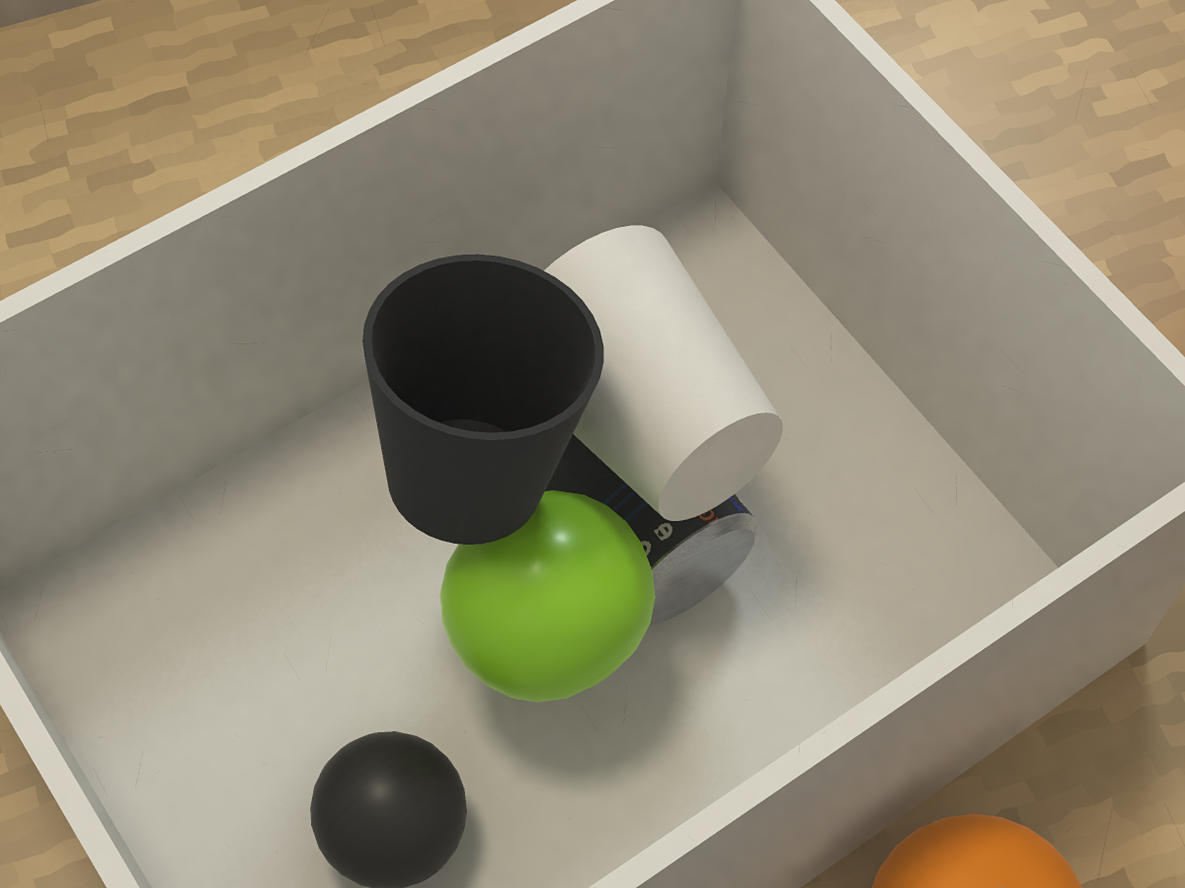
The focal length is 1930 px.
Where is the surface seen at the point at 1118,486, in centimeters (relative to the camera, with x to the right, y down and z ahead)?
(20.3, 1.7, 74.7)

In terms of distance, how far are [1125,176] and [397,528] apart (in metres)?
0.390

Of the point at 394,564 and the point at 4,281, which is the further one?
the point at 4,281

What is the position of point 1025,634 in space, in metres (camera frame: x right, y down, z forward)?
(0.145, 0.064, 0.648)

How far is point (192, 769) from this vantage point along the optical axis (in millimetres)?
776

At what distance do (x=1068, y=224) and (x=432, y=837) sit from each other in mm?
427

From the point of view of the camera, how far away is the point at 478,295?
0.689 m

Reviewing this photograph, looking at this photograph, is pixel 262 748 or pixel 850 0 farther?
pixel 850 0

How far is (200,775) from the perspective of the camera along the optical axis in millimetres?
775

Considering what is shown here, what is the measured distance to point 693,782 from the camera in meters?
0.776

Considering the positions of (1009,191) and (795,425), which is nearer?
(1009,191)

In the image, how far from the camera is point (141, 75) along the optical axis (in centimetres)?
95.1

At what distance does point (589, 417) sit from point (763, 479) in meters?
0.148

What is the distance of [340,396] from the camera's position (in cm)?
86.1

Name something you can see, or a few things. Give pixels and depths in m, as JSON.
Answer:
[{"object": "ball", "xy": [388, 810], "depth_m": 0.710}]

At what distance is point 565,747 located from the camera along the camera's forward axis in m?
0.783

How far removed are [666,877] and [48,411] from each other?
1.006 ft

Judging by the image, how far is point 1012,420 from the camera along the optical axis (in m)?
0.792
